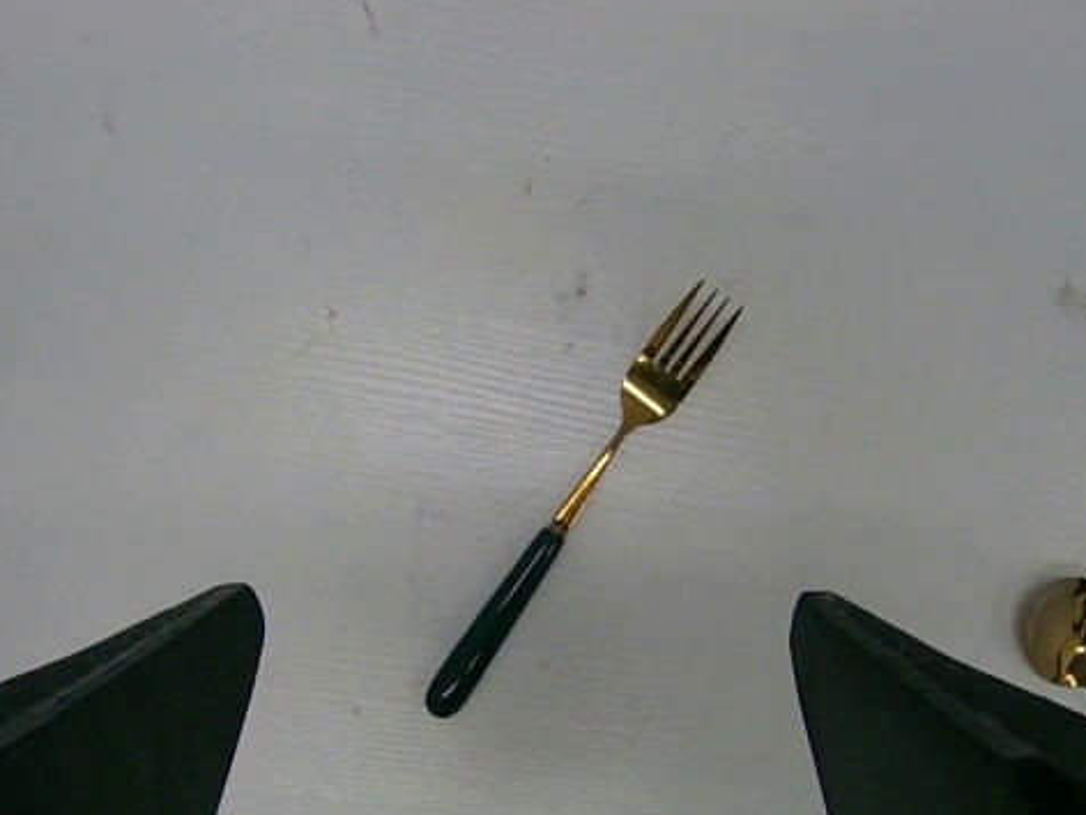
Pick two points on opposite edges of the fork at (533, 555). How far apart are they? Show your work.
Actual size ≈ 18.8 cm
Edge pixels: (426, 706), (715, 301)
Size in pixels = sqrt((715 - 426)^2 + (706 - 301)^2) = 498 px
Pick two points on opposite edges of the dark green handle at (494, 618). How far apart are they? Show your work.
Actual size ≈ 8.3 cm
Edge pixels: (435, 714), (552, 527)
Size in pixels = sqrt((552 - 435)^2 + (714 - 527)^2) = 221 px
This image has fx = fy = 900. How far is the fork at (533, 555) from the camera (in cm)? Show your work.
Depth = focal length * actual size / size in pixels = 900 * 18.8 / 498 = 34.0 cm
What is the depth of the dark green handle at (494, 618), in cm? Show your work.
Depth = focal length * actual size / size in pixels = 900 * 8.3 / 221 = 33.8 cm
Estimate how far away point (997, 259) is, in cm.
34.5
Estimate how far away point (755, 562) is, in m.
0.347
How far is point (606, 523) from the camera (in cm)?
34.6
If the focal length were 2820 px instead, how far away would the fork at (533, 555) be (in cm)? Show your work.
Depth = focal length * actual size / size in pixels = 2820 * 18.8 / 498 = 106.5 cm
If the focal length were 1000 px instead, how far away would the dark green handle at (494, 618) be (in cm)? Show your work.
Depth = focal length * actual size / size in pixels = 1000 * 8.3 / 221 = 37.6 cm
